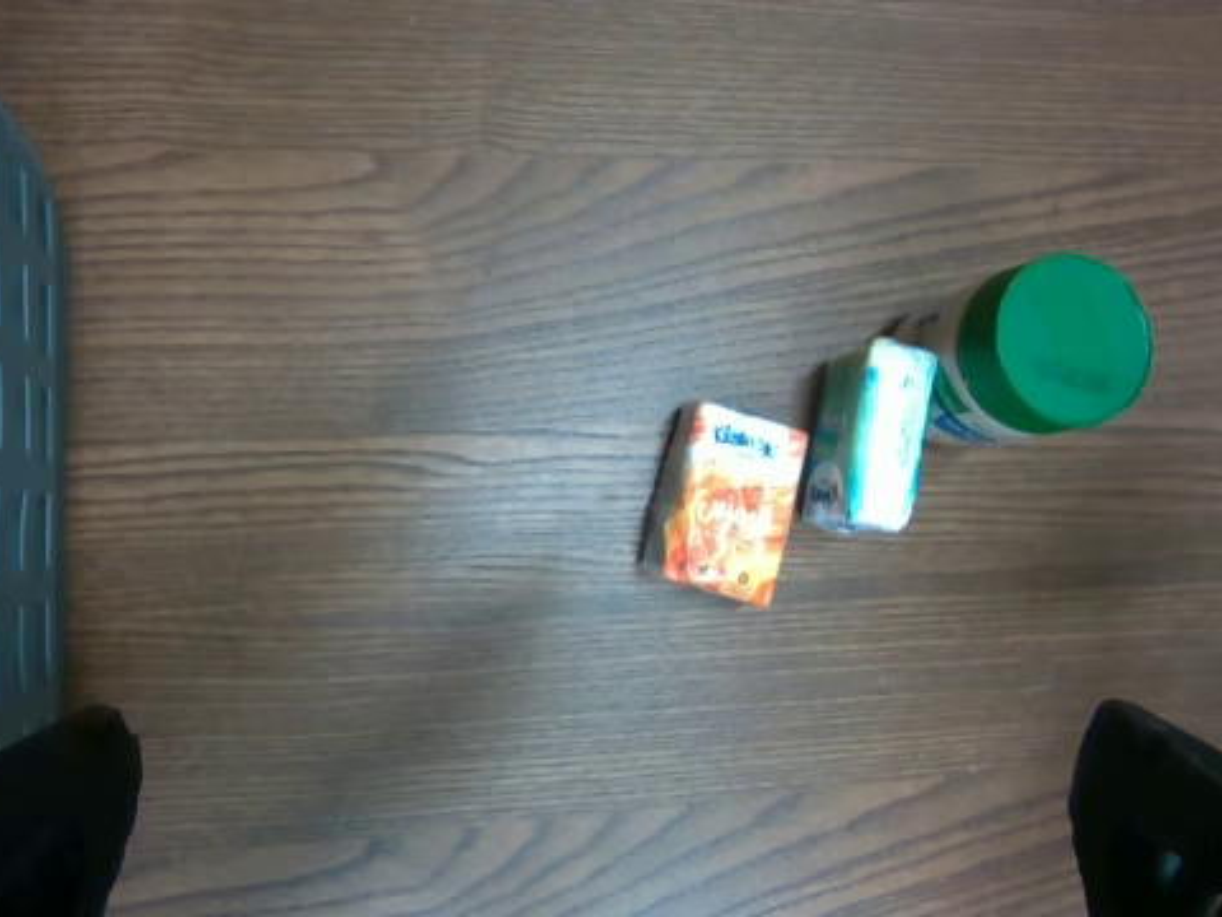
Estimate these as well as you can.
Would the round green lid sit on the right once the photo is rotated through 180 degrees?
no
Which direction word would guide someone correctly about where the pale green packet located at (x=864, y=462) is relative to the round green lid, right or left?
left
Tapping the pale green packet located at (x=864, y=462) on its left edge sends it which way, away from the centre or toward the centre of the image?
away from the centre
